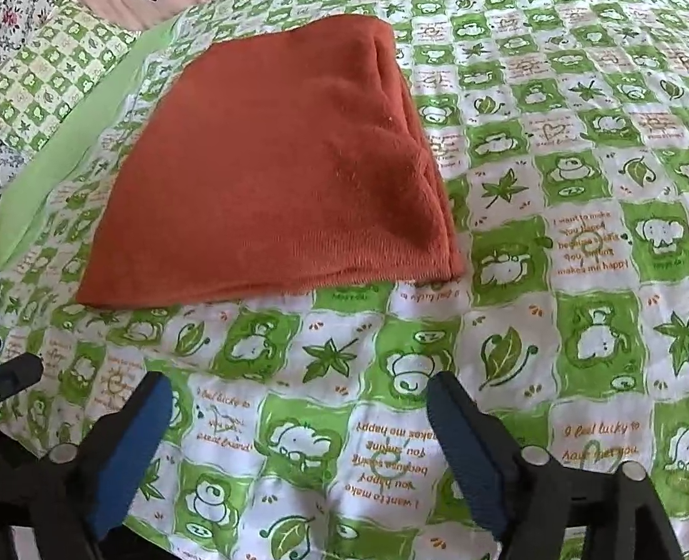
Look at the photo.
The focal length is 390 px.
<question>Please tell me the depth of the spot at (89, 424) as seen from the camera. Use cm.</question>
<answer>18.6 cm</answer>
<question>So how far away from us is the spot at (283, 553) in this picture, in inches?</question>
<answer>5.5 in</answer>
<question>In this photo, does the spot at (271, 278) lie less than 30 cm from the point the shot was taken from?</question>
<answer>yes</answer>
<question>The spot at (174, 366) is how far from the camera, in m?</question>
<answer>0.187 m</answer>
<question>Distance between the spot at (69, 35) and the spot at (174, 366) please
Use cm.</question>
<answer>76.5 cm</answer>
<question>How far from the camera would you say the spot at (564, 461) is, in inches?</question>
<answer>4.4 in</answer>
